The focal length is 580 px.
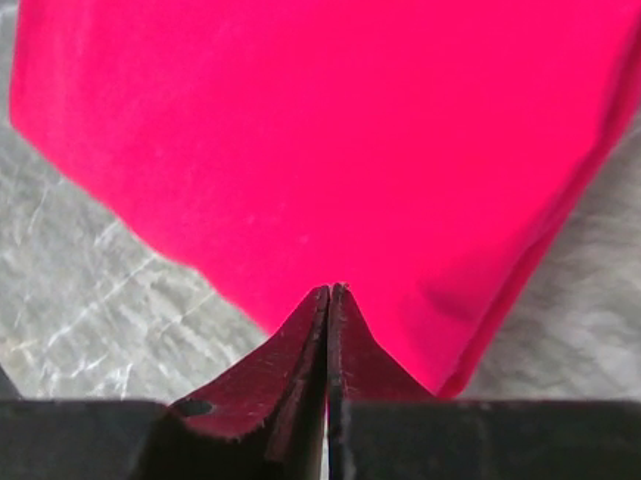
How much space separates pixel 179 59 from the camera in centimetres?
22.6

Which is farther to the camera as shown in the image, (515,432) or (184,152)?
(184,152)

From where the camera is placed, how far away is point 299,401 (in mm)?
82

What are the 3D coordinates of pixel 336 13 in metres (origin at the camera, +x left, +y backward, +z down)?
(-0.005, -0.179, -0.070)

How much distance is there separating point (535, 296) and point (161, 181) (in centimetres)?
15.4

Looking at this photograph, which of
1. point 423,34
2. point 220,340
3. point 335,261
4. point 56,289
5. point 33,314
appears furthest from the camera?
point 33,314

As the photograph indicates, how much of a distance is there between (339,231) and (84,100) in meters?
0.14

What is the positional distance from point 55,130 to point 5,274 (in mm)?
200

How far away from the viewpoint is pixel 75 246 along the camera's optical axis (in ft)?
1.17

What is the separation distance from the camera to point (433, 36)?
0.16 meters

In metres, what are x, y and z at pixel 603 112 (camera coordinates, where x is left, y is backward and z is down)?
(-0.070, -0.139, -0.032)

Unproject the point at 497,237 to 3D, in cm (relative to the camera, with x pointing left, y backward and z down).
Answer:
(-5.1, -16.4, -0.1)

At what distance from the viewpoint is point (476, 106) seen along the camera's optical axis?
0.16 meters

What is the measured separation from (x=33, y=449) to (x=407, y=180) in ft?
0.51

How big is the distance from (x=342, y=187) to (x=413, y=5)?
61mm

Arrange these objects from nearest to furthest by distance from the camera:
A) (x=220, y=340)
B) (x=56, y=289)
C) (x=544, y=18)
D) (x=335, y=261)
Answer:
(x=544, y=18)
(x=335, y=261)
(x=220, y=340)
(x=56, y=289)

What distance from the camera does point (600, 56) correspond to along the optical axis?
0.14 meters

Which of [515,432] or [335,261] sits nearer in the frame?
[515,432]

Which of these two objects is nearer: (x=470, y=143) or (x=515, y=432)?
(x=515, y=432)

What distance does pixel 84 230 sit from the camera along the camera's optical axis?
346 mm

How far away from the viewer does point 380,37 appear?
6.76 inches

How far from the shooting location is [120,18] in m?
0.24

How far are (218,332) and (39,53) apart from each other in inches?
6.06
